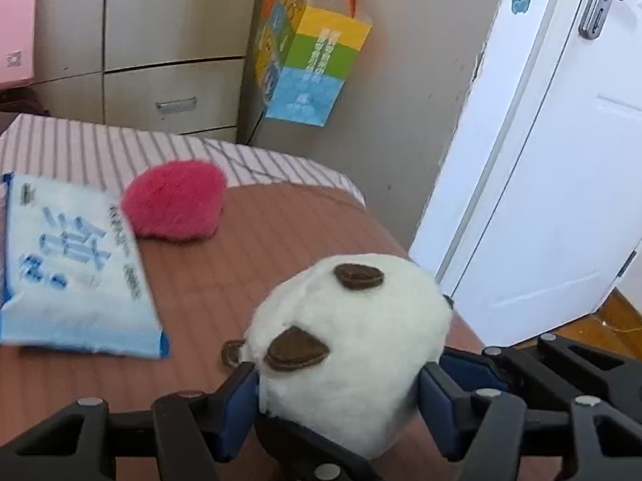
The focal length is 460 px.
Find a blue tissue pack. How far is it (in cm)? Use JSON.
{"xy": [70, 282], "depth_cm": 18.2}
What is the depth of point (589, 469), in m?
0.064
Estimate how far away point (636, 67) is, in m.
0.625
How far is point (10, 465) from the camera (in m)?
0.059
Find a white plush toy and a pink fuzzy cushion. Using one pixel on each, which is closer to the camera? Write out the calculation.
White plush toy: pixel (348, 355), depth ≈ 13.5 cm
Pink fuzzy cushion: pixel (175, 202), depth ≈ 24.6 cm
Depths: 13.5 < 24.6
Answer: white plush toy
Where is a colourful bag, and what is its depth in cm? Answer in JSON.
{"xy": [312, 62], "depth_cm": 62.5}
